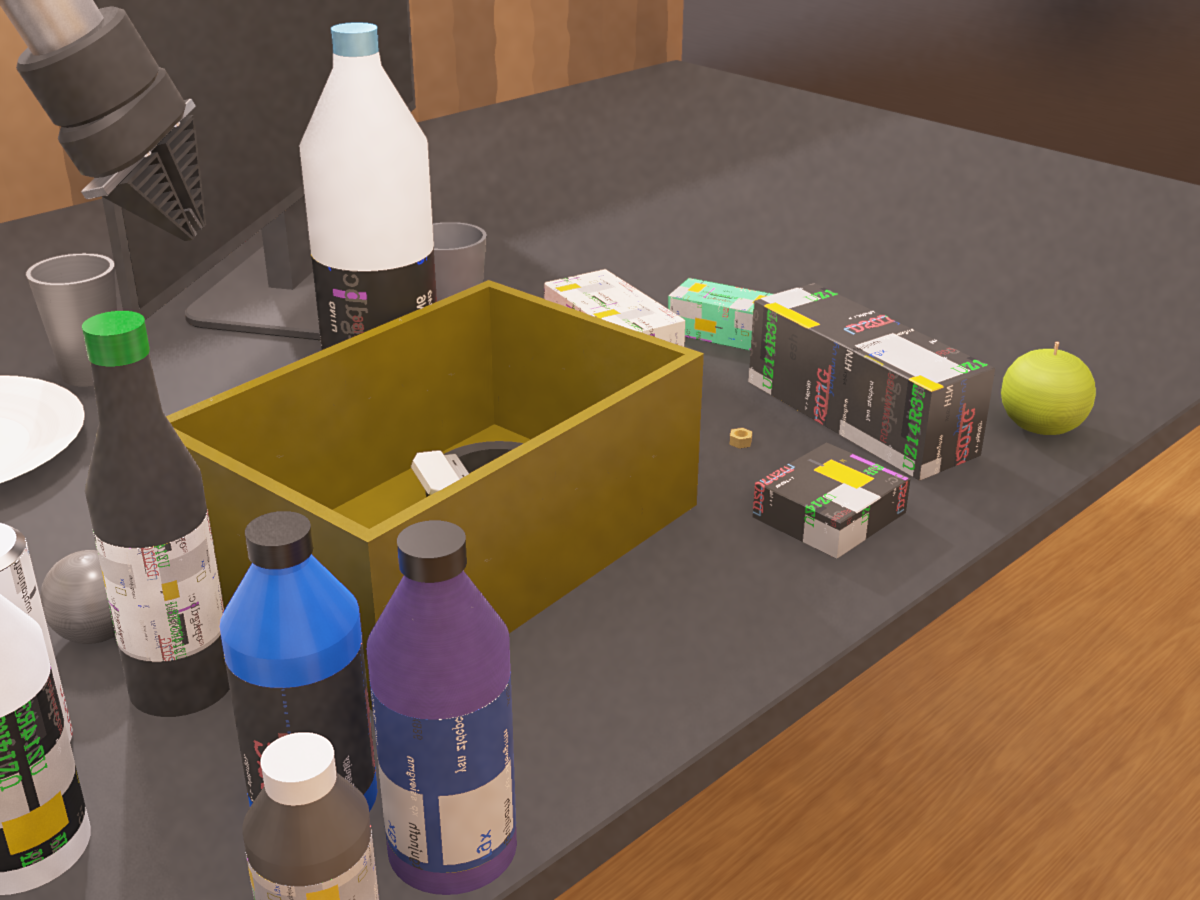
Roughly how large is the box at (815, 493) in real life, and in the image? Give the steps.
Physical size ≈ 8.7 cm
Endpoints: (771, 474), (887, 524)
Size in the image = √((887 − 771)² + (524 − 474)²) = 126 px
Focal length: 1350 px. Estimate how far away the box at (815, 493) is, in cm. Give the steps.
Depth = focal length × physical size / size in the image = 1350 × 8.7 / 126 = 93.2 cm
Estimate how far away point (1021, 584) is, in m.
2.106
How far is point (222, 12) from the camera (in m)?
1.073
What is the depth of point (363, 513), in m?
0.950
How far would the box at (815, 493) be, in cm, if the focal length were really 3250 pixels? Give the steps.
Depth = focal length × physical size / size in the image = 3250 × 8.7 / 126 = 224.4 cm
